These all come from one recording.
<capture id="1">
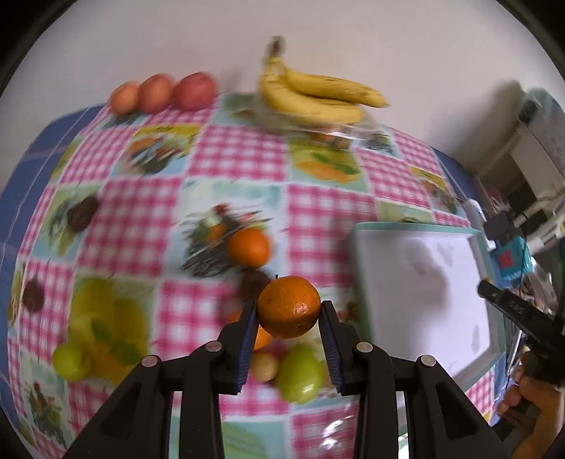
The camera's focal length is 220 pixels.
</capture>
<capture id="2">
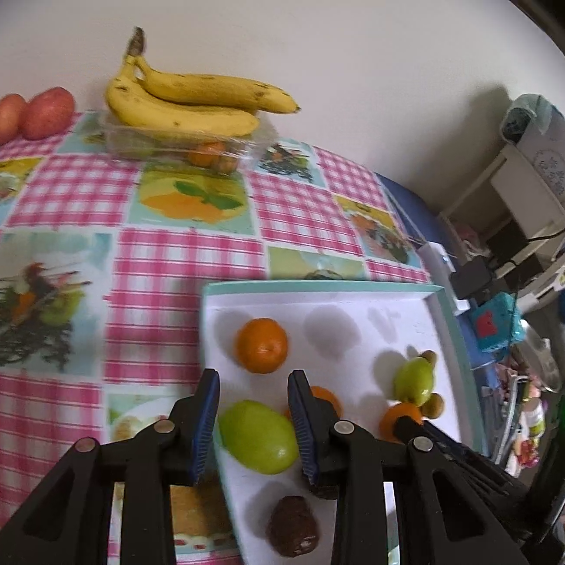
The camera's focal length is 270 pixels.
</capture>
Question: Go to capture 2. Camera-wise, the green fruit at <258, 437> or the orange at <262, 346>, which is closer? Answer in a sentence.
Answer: Pretty sure it's the green fruit.

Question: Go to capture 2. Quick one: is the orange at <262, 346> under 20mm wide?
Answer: No

